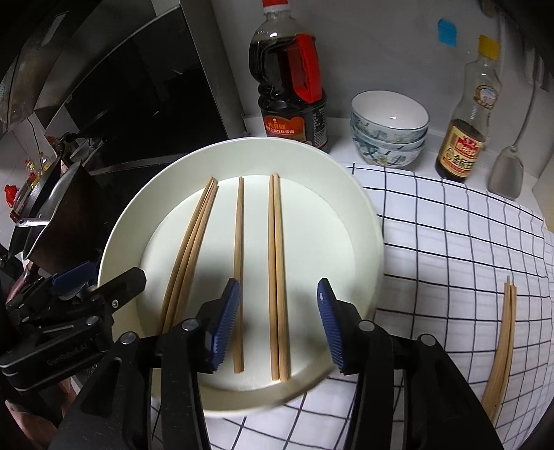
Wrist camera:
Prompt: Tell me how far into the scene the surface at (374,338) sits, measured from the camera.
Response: It's roughly 6.7 cm from the lens.

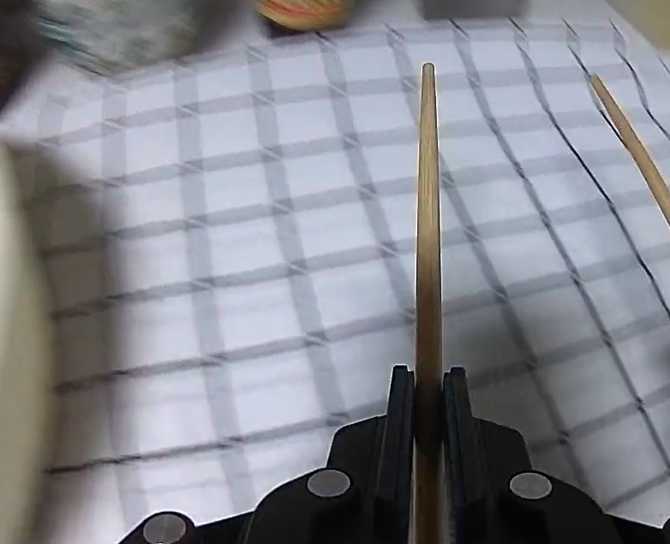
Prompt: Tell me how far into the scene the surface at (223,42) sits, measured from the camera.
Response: It's roughly 36.2 cm from the lens.

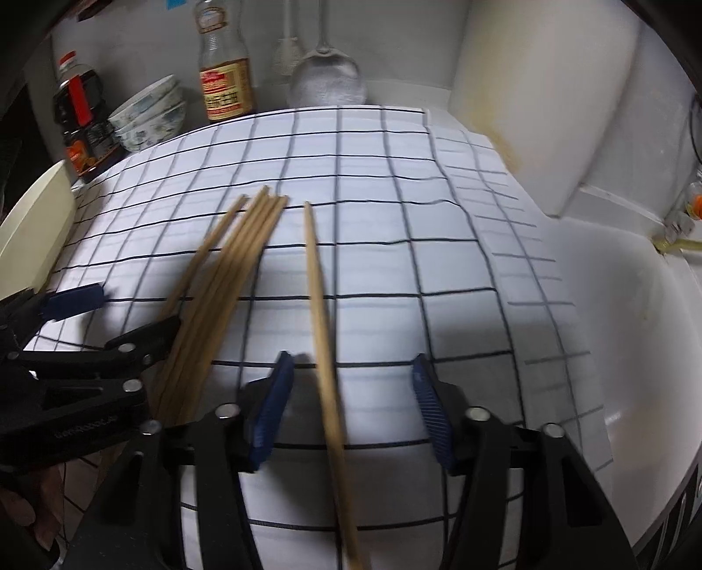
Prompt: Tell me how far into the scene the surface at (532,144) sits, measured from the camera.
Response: It's roughly 19.2 cm from the lens.

